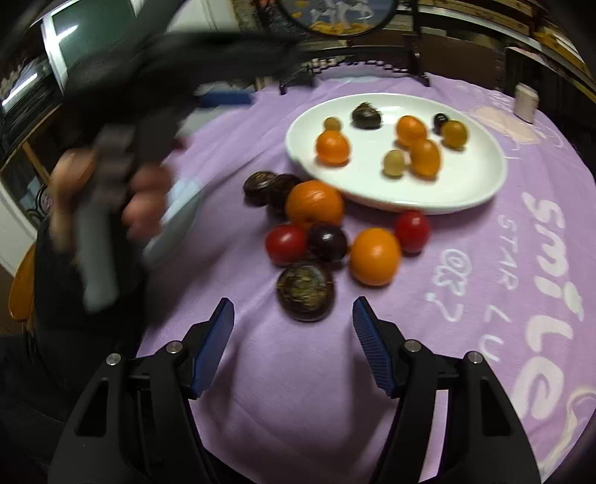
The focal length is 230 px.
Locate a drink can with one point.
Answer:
(525, 102)

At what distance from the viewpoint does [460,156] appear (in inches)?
8.00

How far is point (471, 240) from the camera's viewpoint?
0.151 metres

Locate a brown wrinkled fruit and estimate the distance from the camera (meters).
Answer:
[305, 290], 0.137 meters

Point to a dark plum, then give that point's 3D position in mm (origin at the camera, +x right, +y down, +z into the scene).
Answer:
[327, 240], at (21, -2, 147)

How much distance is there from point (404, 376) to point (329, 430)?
0.236ft

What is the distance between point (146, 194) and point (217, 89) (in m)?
0.132

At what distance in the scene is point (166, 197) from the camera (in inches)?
4.69

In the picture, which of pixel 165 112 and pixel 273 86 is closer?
pixel 165 112

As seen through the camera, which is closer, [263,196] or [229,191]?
[263,196]

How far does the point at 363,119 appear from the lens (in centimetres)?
25.6

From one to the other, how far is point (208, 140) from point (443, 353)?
44.8cm

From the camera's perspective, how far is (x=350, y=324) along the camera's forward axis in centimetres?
13.8

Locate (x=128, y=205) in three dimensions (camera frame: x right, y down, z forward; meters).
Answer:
(-0.089, -0.020, 0.098)

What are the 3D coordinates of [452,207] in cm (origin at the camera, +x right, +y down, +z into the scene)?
(11.3, -2.5, 13.5)

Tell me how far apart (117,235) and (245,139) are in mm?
288

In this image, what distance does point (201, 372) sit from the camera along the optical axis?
0.068 meters

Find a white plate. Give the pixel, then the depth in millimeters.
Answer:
(465,175), 185 millimeters

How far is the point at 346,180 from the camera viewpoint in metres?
0.213

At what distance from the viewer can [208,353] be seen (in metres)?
0.079

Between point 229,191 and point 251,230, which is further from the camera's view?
point 229,191
